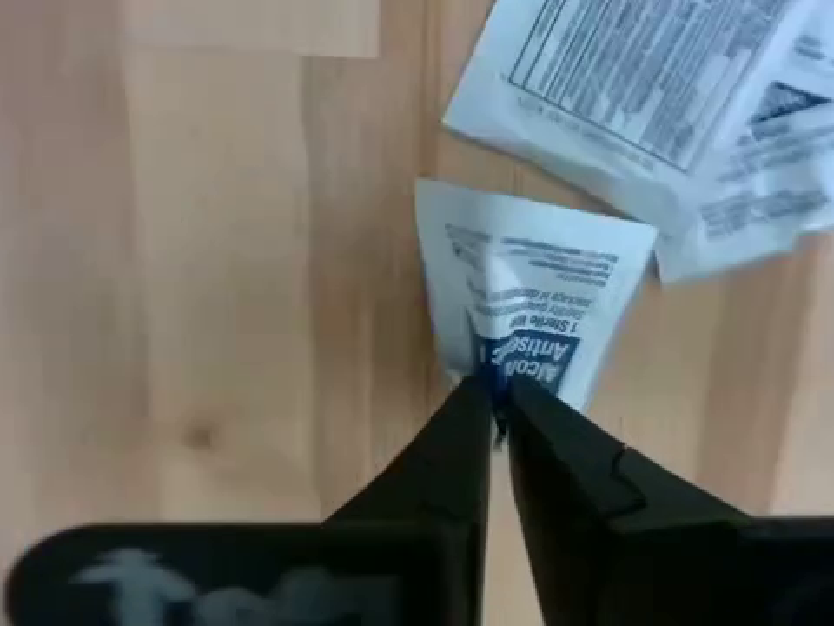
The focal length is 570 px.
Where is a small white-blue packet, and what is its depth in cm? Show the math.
Position in the image: (534, 263)
Edge pixels: (426, 278), (620, 318)
Size in pixels = sqrt((620 - 426)^2 + (318 - 278)^2) = 198 px
Physical size ≈ 4.1 cm
Depth = focal length * physical size / size in pixels = 570 * 4.1 / 198 = 11.8 cm
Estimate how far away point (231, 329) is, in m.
0.116
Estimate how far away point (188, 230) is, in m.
0.112
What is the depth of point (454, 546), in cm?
3.8
